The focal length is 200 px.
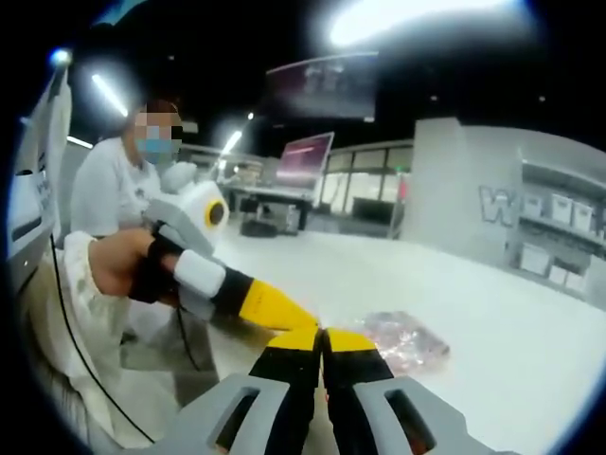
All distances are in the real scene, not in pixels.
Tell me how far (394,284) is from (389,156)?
388.5cm

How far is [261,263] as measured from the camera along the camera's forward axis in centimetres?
31.9

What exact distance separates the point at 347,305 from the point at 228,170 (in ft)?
16.92

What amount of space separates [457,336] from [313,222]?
7.960ft

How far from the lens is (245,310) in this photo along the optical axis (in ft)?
0.38

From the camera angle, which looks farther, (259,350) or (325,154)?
(325,154)

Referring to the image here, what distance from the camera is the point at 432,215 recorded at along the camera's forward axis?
2.58m

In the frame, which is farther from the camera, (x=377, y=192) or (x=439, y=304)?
(x=377, y=192)

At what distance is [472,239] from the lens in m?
2.04

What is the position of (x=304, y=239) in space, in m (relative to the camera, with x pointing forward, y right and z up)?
(0.613, -0.034, -0.013)

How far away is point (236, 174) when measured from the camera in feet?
15.14

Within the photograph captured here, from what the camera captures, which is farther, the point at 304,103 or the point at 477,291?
the point at 304,103

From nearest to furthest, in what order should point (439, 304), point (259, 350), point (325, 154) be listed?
point (259, 350), point (439, 304), point (325, 154)

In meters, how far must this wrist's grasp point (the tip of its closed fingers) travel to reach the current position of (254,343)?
0.06

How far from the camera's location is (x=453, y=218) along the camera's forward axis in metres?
2.30

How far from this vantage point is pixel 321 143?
697 millimetres

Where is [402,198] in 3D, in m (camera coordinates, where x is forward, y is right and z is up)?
(3.022, 1.418, 0.596)

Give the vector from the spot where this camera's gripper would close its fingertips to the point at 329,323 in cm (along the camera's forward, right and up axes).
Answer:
(5.7, 0.2, -3.2)

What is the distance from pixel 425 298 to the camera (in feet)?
0.93

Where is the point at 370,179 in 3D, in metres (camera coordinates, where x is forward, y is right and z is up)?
(3.936, 1.134, 1.147)

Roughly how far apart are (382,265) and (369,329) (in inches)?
11.70

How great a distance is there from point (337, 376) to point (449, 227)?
2937 mm

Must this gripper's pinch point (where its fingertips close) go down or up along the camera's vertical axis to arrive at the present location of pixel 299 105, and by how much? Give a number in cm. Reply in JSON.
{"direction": "up", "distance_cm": 59.1}

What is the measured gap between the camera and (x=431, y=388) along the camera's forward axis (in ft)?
0.32

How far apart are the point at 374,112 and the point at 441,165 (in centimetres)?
260.0

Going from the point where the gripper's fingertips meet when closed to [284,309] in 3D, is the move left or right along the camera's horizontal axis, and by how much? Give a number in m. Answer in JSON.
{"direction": "left", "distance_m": 0.031}

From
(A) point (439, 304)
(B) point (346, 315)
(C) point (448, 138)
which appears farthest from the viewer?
(C) point (448, 138)
